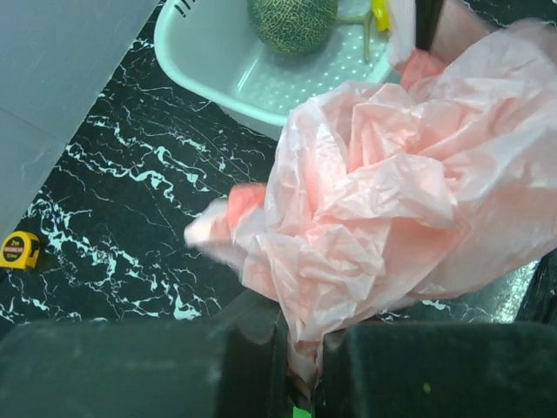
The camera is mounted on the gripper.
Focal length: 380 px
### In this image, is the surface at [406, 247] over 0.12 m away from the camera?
No.

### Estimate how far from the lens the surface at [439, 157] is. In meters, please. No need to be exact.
About 0.10 m from the camera.

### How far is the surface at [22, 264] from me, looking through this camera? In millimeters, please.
589 mm, roughly.

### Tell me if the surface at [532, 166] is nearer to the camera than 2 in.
No.

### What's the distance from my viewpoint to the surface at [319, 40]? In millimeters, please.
I'd say 500 mm.

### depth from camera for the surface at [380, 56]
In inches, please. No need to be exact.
I'd say 20 in.

